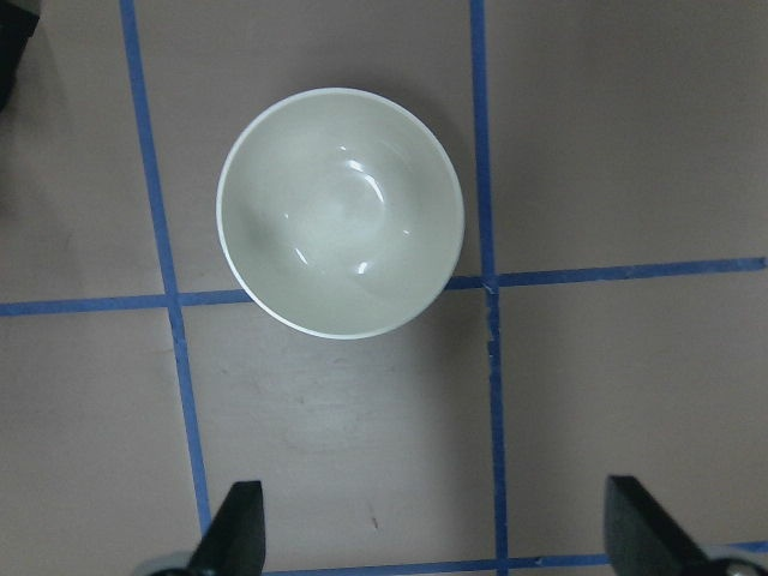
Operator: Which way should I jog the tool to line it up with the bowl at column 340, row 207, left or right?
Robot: left
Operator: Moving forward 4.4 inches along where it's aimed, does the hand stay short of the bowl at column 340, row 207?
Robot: yes
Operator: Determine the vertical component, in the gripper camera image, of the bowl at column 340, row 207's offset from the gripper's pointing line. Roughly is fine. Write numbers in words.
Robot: up: four inches
